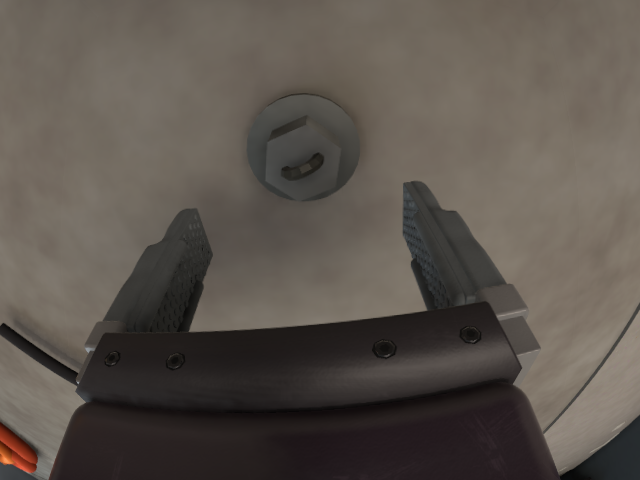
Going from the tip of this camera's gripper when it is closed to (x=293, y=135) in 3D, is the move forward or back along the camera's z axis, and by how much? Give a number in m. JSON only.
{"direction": "forward", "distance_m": 0.037}

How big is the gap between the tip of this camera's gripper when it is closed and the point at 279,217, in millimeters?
112

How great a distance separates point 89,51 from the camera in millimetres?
176

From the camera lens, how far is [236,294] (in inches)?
12.13

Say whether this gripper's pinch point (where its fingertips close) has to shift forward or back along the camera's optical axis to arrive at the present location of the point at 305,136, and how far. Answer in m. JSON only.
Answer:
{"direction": "forward", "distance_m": 0.038}

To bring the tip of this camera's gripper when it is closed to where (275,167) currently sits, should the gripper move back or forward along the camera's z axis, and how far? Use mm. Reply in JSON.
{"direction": "forward", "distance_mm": 48}

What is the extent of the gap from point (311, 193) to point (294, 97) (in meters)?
0.065

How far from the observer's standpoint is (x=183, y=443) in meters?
0.046

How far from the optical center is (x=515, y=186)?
250 mm

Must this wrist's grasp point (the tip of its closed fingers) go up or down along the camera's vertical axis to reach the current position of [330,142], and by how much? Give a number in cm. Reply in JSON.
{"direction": "up", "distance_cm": 5.0}

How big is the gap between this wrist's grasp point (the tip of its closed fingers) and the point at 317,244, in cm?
12.6

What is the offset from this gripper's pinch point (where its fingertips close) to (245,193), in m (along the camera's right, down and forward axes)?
(-0.049, -0.027, 0.097)

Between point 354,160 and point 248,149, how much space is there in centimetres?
7.5

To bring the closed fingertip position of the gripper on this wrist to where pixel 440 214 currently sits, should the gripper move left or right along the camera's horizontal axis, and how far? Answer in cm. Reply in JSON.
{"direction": "right", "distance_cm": 5.3}

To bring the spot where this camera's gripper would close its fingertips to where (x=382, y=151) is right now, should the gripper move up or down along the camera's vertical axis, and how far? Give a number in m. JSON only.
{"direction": "up", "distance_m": 0.056}

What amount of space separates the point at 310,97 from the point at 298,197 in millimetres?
67

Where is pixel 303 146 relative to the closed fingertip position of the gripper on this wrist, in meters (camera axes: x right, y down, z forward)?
(-0.001, -0.047, 0.041)

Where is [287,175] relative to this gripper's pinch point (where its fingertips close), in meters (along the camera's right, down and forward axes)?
(-0.011, -0.029, 0.040)

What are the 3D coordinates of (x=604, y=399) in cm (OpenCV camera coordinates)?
(75.6, 42.4, 57.1)

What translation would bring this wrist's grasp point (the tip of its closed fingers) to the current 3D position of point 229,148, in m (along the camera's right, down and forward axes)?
(-0.057, -0.058, 0.076)
